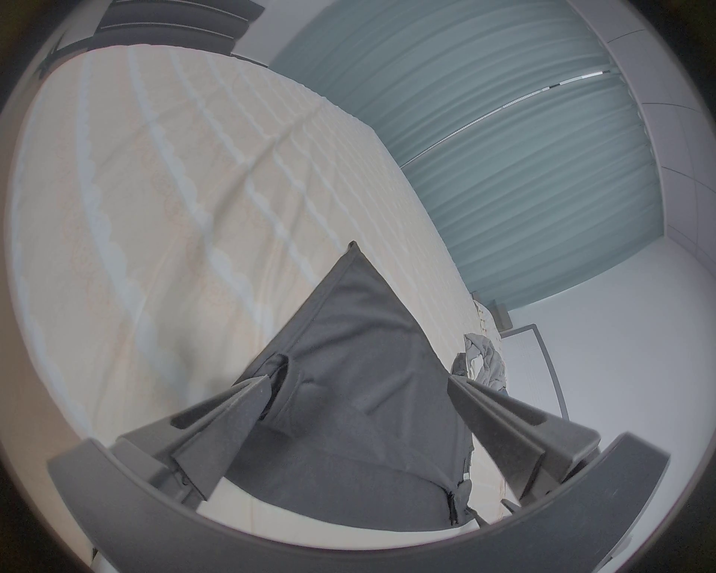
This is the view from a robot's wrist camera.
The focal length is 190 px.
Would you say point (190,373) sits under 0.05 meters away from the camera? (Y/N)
N
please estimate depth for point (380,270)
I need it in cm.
33.5
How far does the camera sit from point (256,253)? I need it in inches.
6.4
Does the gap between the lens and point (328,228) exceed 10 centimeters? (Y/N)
Y
